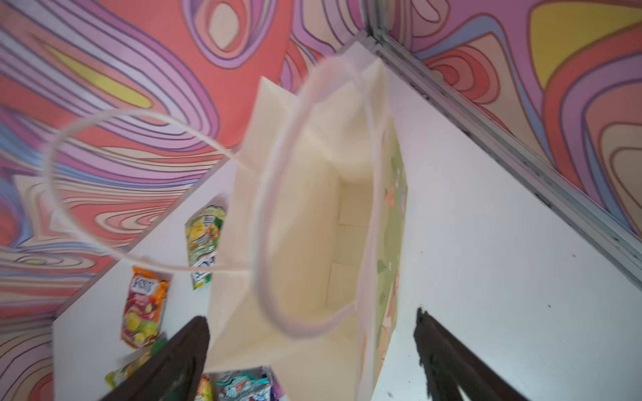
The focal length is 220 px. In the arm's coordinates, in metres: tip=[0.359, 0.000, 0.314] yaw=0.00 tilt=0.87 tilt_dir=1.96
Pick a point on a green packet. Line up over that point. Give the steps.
Green packet: at (204, 226)
Spot straight below the gripper: (383, 289)
Gap right in the image ≈ -0.341 m
Gap up in the image ≈ 0.114 m
Image right, in the arm's axes = (cos(yaw), sin(yaw)) = (cos(0.00), sin(0.00)) = (1.000, 0.000)
Image up, in the arm's axes = (-sin(yaw), cos(yaw)) = (0.000, 1.000)
Move = gap right × image right + gap up × image up = -0.341 × (1.000, 0.000) + 0.114 × (0.000, 1.000) = (-0.341, 0.114) m
New position = tip + move = (0.359, 0.000) + (-0.341, 0.114) = (0.018, 0.114) m
Distance to move = √((-0.341)² + 0.114²) = 0.360 m
Lined up to begin with (within 0.02 m)? 0.360 ≥ 0.02, so no
